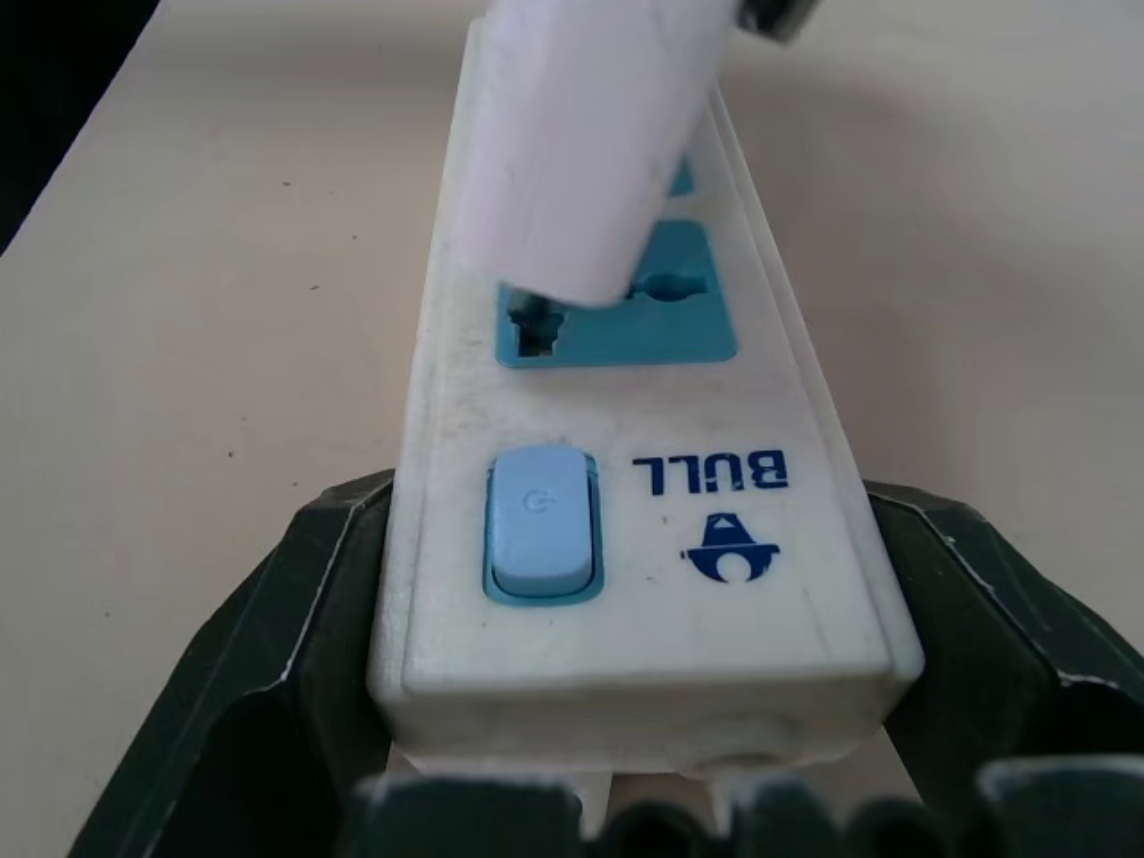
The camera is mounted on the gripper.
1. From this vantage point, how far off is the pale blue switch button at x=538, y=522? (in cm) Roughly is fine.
8 cm
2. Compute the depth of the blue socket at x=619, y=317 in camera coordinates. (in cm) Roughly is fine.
10 cm
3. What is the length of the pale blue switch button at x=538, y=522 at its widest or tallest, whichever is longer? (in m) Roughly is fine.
0.02 m
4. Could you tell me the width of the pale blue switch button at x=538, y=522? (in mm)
12 mm
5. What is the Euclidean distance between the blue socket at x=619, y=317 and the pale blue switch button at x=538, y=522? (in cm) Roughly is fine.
4 cm
